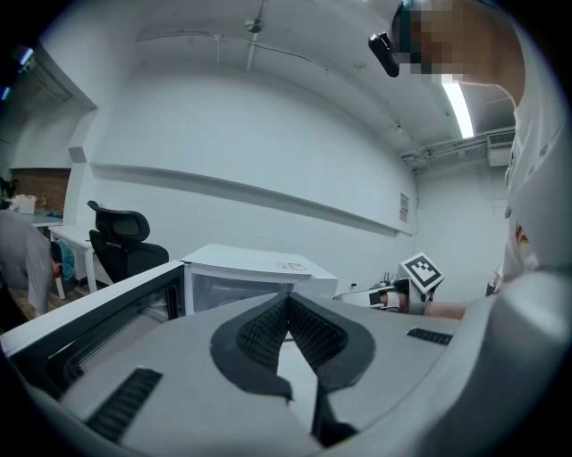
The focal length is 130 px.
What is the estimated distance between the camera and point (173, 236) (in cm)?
114.5

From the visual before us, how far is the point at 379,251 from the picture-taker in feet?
6.83

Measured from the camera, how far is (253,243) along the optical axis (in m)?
1.42

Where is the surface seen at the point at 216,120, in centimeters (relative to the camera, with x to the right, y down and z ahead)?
(-71.1, -110.9, 108.0)

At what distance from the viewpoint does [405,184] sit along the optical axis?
2.20 meters

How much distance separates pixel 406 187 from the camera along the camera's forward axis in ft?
7.25

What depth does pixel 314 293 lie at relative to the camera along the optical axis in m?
0.35

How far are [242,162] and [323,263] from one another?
153.0 centimetres

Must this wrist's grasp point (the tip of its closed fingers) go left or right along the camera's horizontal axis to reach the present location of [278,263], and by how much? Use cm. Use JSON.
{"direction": "left", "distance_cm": 3.2}

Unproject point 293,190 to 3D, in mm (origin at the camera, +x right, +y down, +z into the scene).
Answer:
(81, -398, 1386)

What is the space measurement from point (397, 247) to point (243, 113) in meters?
3.37

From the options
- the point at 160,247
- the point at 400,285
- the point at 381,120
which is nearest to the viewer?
the point at 400,285

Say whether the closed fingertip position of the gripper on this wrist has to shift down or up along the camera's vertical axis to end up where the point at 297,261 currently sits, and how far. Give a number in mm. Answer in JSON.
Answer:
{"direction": "down", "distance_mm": 74}

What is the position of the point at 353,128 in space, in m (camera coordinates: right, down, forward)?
(1.035, -1.526, 1.663)

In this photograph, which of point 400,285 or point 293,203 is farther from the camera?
point 293,203

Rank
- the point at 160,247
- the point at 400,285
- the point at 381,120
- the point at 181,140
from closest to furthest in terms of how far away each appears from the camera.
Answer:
1. the point at 400,285
2. the point at 160,247
3. the point at 181,140
4. the point at 381,120

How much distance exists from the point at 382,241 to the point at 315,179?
1.73 m

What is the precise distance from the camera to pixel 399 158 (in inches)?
83.57

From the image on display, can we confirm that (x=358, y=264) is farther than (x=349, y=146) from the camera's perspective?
Yes

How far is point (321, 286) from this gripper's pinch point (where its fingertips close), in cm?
28.2

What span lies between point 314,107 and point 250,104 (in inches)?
33.39

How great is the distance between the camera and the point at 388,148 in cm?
198.2

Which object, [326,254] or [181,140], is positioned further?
[326,254]

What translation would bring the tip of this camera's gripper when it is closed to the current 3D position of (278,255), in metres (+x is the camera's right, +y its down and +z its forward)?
(-0.039, 0.063, 0.449)

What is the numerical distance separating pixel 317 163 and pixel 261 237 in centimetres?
107.4

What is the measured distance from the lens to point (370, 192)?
178.4 cm

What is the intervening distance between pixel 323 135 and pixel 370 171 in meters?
0.93
